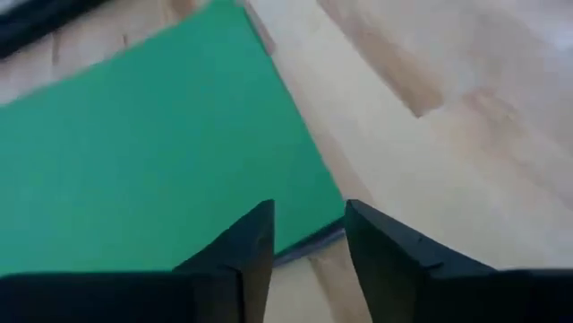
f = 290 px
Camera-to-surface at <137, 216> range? Close to 0.180 m.
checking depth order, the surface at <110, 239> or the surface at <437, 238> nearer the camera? I'd say the surface at <437, 238>.
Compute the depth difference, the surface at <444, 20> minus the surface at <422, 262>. The surface at <444, 20> is farther by 0.127 m.
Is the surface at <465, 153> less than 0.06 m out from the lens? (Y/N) N
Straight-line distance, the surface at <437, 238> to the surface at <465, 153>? Close to 0.047 m.
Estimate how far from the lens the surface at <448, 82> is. I'd say 0.167 m.
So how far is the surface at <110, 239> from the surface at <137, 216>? Close to 0.021 m.
